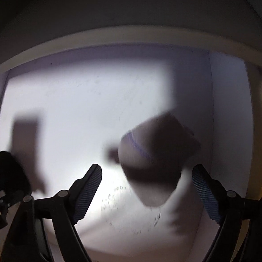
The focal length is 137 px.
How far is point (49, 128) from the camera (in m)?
0.169
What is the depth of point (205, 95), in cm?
16.6
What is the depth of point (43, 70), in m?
0.185
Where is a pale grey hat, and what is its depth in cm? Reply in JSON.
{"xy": [154, 161], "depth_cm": 15.8}
